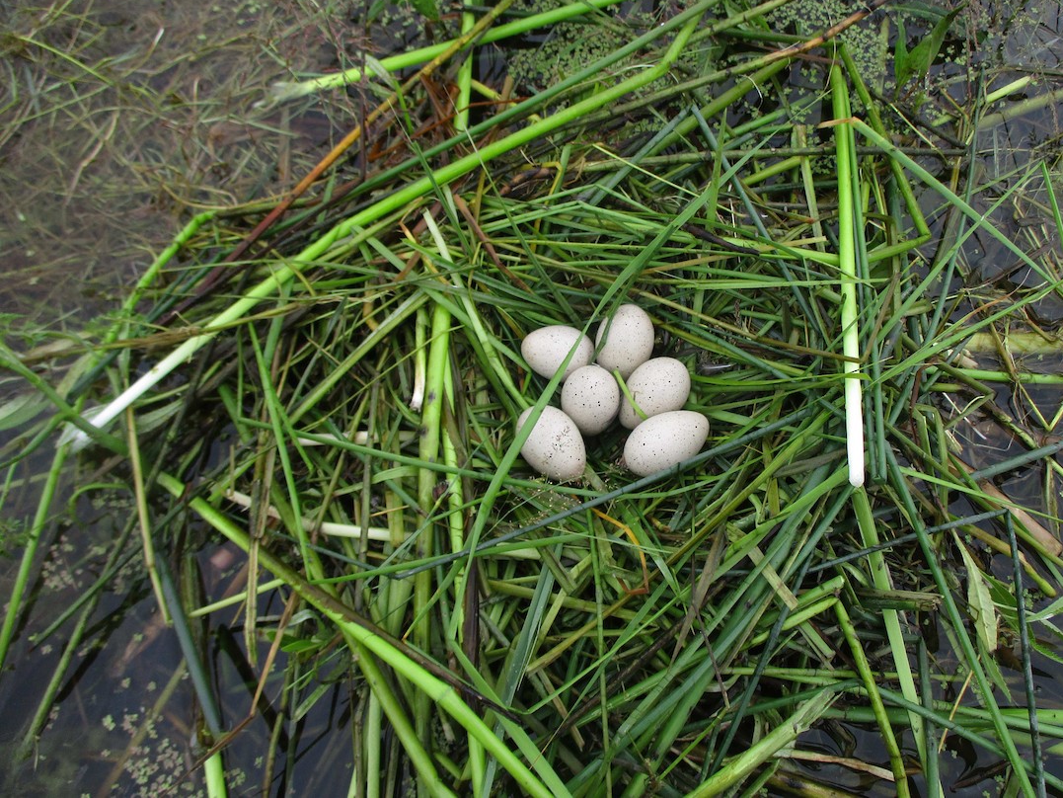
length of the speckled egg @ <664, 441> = 0.050 m
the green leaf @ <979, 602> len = 0.059 m
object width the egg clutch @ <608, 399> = 0.109 m
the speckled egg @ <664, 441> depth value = 0.454 m
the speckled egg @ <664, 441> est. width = 0.028 m
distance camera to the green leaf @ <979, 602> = 0.425 m
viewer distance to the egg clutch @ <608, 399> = 0.470 m
